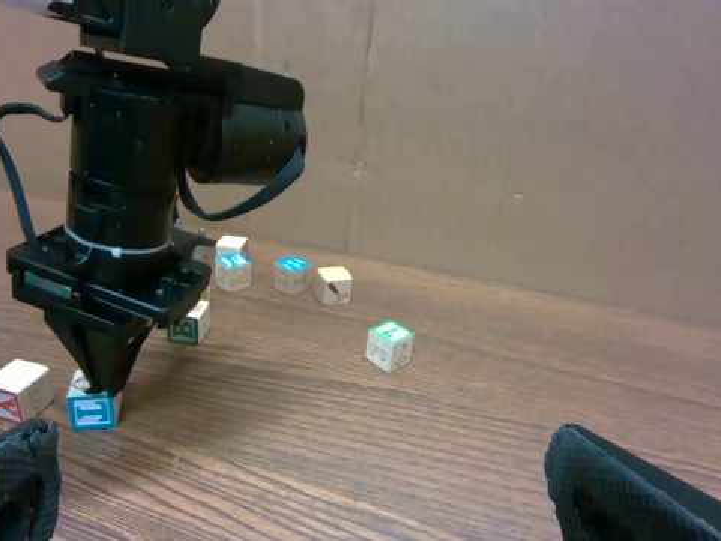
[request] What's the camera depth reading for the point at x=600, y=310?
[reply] 58.7 centimeters
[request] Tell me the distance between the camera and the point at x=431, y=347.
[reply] 47.4 centimeters
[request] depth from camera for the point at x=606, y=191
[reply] 55.6 centimeters
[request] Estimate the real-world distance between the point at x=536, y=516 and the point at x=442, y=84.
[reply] 43.2 centimeters
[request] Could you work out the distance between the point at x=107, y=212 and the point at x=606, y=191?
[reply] 51.1 centimeters
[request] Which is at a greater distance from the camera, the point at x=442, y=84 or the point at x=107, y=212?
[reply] The point at x=442, y=84
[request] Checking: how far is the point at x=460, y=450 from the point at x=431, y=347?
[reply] 12.9 centimeters
